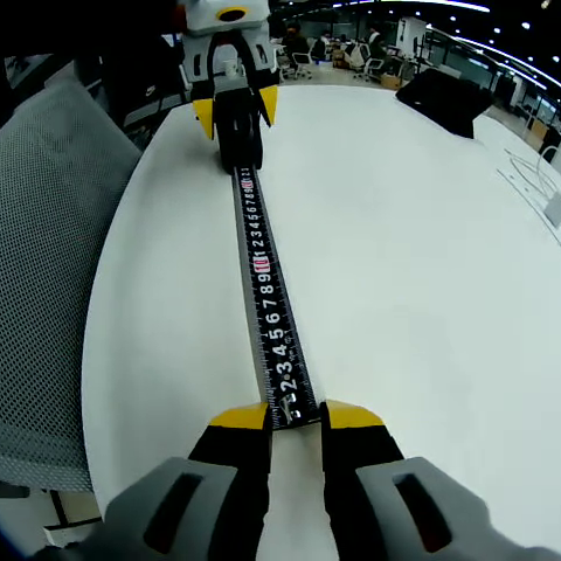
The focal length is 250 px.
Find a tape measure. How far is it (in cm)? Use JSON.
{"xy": [275, 341], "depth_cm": 13.7}
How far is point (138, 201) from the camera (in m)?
0.231
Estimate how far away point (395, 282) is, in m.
0.166
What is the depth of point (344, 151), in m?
0.267
